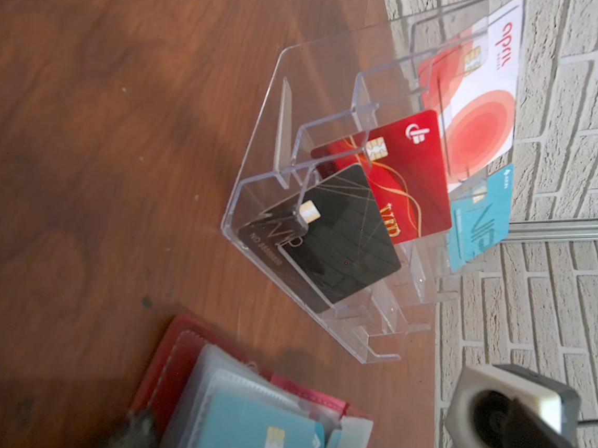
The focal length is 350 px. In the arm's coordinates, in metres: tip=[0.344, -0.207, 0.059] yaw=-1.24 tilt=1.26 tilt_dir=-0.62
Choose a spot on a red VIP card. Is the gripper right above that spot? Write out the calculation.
Red VIP card: pixel (401, 156)
Where the gripper would land: (235, 411)
Offset right in the image ≈ 0.061 m
Offset up in the image ≈ 0.085 m
Image right, in the arm's axes = (cos(yaw), sin(yaw)) = (cos(-1.24), sin(-1.24)) = (0.325, -0.946)
Image up, in the arm's axes = (-sin(yaw), cos(yaw)) = (0.946, 0.325)
Move = offset right × image right + offset up × image up = 0.061 × (0.325, -0.946) + 0.085 × (0.946, 0.325) = (0.100, -0.030) m
Target = tip + move = (0.344, -0.207) + (0.100, -0.030) = (0.444, -0.237) m
Length of the move = √(0.100² + (-0.030)²) = 0.104 m
Lined up (within 0.02 m)? 0.104 ≥ 0.02, so no
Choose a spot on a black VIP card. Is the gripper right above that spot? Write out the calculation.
Black VIP card: pixel (346, 254)
Where the gripper would land: (235, 411)
Offset right in the image ≈ 0.069 m
Offset up in the image ≈ 0.045 m
Image right, in the arm's axes = (cos(yaw), sin(yaw)) = (cos(-1.24), sin(-1.24)) = (0.325, -0.946)
Image up, in the arm's axes = (-sin(yaw), cos(yaw)) = (0.946, 0.325)
Move = offset right × image right + offset up × image up = 0.069 × (0.325, -0.946) + 0.045 × (0.946, 0.325) = (0.065, -0.051) m
Target = tip + move = (0.344, -0.207) + (0.065, -0.051) = (0.409, -0.258) m
Length of the move = √(0.065² + (-0.051)²) = 0.083 m
Lined up (within 0.02 m)? 0.083 ≥ 0.02, so no
